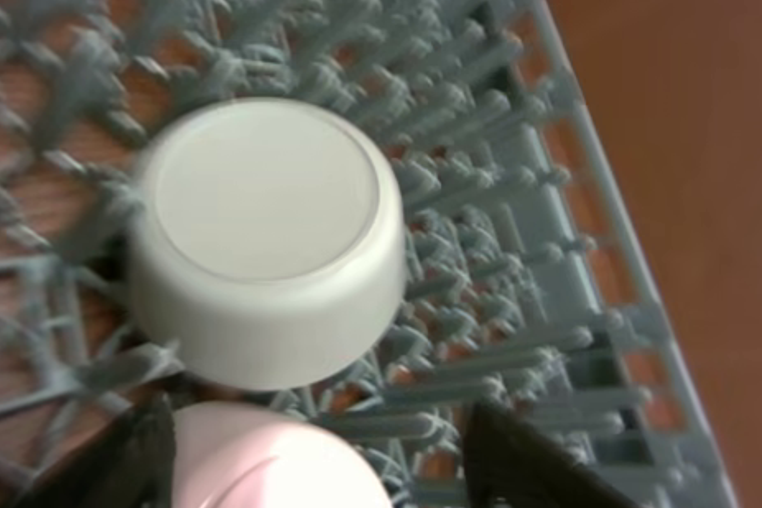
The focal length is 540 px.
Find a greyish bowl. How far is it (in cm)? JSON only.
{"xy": [265, 239], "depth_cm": 17.5}
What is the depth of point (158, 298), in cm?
17.1
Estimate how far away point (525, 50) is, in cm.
42.9
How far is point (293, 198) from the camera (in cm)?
18.5
